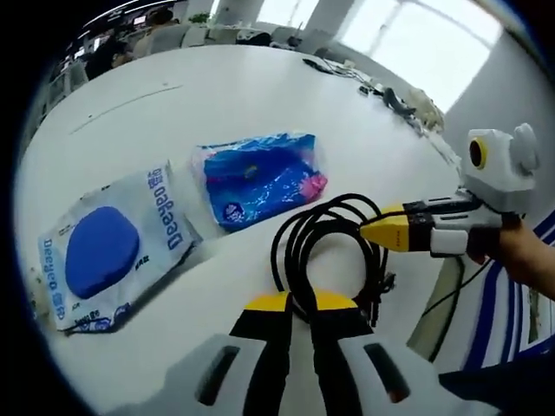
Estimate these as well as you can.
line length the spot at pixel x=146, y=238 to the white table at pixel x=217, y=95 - 11.3 in
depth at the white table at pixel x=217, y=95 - 10.5 in
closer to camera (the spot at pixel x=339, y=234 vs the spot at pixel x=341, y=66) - the spot at pixel x=339, y=234
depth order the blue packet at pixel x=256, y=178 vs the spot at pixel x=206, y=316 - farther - the blue packet at pixel x=256, y=178
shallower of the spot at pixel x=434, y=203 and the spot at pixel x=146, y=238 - the spot at pixel x=146, y=238
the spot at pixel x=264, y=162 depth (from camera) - 6.9 in
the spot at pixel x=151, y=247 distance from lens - 4.4 in
